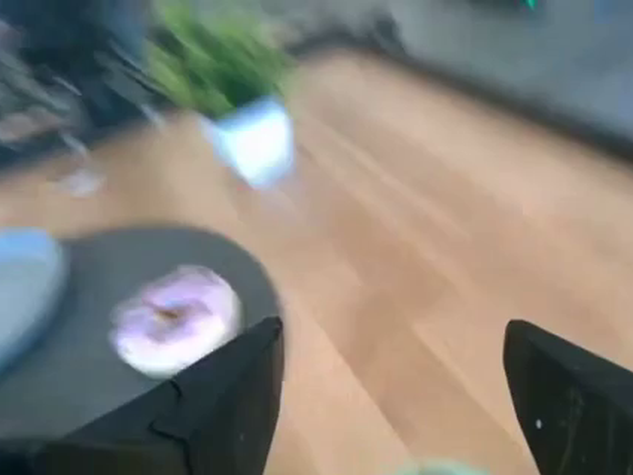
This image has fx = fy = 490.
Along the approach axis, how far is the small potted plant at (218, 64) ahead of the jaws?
340 millimetres.

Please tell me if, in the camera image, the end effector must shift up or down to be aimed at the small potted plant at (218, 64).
Up.

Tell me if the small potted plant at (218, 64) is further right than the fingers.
No.

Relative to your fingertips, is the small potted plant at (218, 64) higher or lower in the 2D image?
Higher.

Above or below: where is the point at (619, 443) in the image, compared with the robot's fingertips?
Below.

